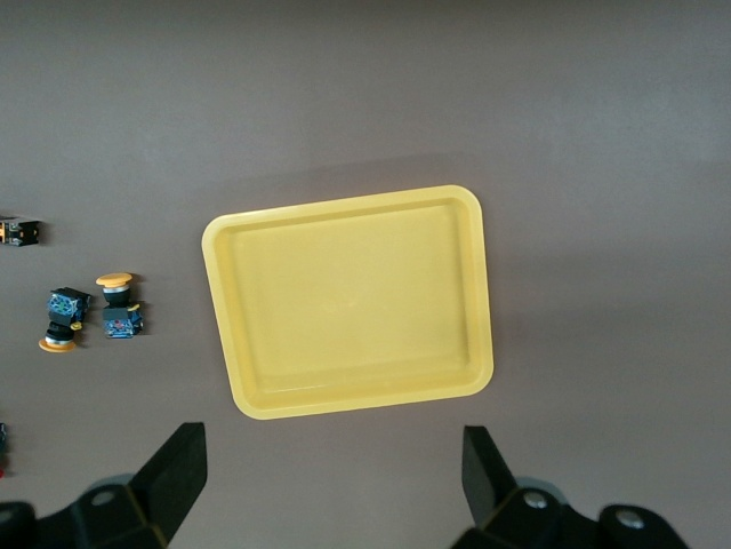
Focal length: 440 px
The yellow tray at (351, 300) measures 0.330 meters across.
